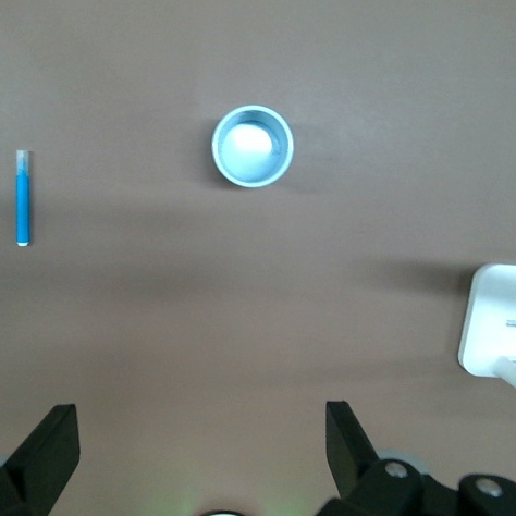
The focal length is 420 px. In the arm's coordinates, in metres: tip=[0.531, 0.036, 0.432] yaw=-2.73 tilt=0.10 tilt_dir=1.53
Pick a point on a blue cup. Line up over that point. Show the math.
Blue cup: pixel (253, 137)
Going straight down, the gripper lands at: (232, 235)
Gap right in the image ≈ 0.029 m
Gap up in the image ≈ 0.130 m
Image right, in the arm's axes = (cos(yaw), sin(yaw)) = (cos(-2.73), sin(-2.73)) = (-0.916, -0.400)
Image up, in the arm's axes = (-sin(yaw), cos(yaw)) = (0.400, -0.916)
Move = gap right × image right + gap up × image up = 0.029 × (-0.916, -0.400) + 0.130 × (0.400, -0.916) = (0.025, -0.131) m
New position = tip + move = (0.531, 0.036) + (0.025, -0.131) = (0.556, -0.095) m
Length of the move = √(0.025² + (-0.131)²) = 0.133 m
Already lined up (within 0.02 m)? 0.133 ≥ 0.02, so no
